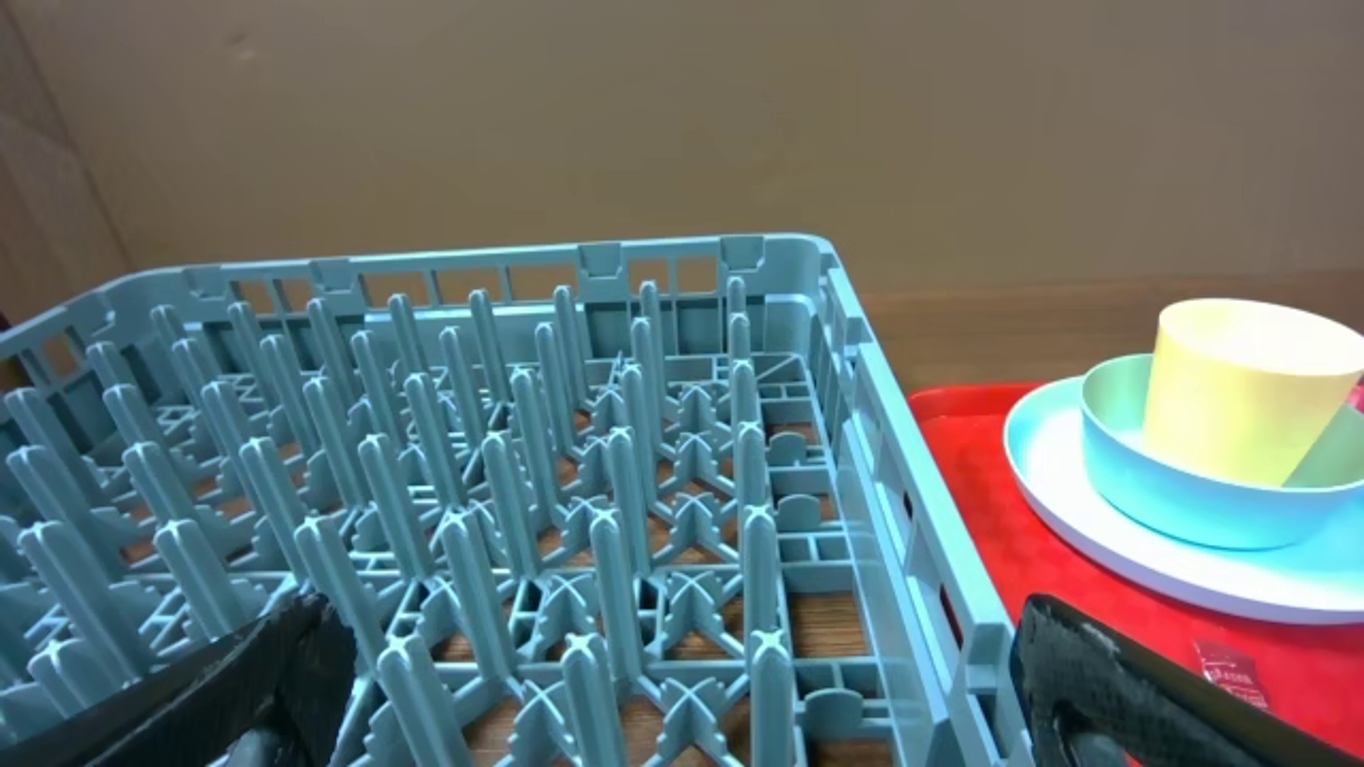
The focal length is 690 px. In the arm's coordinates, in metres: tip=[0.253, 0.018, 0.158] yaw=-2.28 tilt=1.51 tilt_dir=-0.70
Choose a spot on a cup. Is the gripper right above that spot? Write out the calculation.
Cup: pixel (1258, 365)
Where the gripper would land: below the picture
Error right in the picture ≈ 0.238 m
Error up in the picture ≈ 0.191 m
Picture right, in the arm's axes = (cos(yaw), sin(yaw)) = (cos(-2.28), sin(-2.28)) = (-0.651, -0.759)
Picture up, in the arm's axes = (-sin(yaw), cos(yaw)) = (0.759, -0.651)
Move = error right * picture right + error up * picture up = 0.238 * (-0.651, -0.759) + 0.191 * (0.759, -0.651) = (-0.010, -0.305) m
Target = tip + move = (0.253, 0.018) + (-0.010, -0.305) = (0.243, -0.287) m
Length of the move = sqrt((-0.010)^2 + (-0.305)^2) = 0.305 m
Lined up (within 0.02 m)? 0.305 >= 0.02, so no
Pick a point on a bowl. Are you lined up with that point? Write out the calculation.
Bowl: pixel (1220, 512)
Where the gripper would land: below the picture
Error right in the picture ≈ 0.226 m
Error up in the picture ≈ 0.168 m
Picture right, in the arm's axes = (cos(yaw), sin(yaw)) = (cos(-2.28), sin(-2.28)) = (-0.651, -0.759)
Picture up, in the arm's axes = (-sin(yaw), cos(yaw)) = (0.759, -0.651)
Move = error right * picture right + error up * picture up = 0.226 * (-0.651, -0.759) + 0.168 * (0.759, -0.651) = (-0.020, -0.281) m
Target = tip + move = (0.253, 0.018) + (-0.020, -0.281) = (0.233, -0.263) m
Length of the move = sqrt((-0.020)^2 + (-0.281)^2) = 0.282 m
Lined up (within 0.02 m)? 0.282 >= 0.02, so no
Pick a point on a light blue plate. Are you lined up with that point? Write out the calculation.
Light blue plate: pixel (1294, 584)
Where the gripper would land: below the picture
Error right in the picture ≈ 0.254 m
Error up in the picture ≈ 0.149 m
Picture right, in the arm's axes = (cos(yaw), sin(yaw)) = (cos(-2.28), sin(-2.28)) = (-0.651, -0.759)
Picture up, in the arm's axes = (-sin(yaw), cos(yaw)) = (0.759, -0.651)
Move = error right * picture right + error up * picture up = 0.254 * (-0.651, -0.759) + 0.149 * (0.759, -0.651) = (-0.052, -0.290) m
Target = tip + move = (0.253, 0.018) + (-0.052, -0.290) = (0.201, -0.272) m
Length of the move = sqrt((-0.052)^2 + (-0.290)^2) = 0.295 m
Lined up (within 0.02 m)? 0.295 >= 0.02, so no
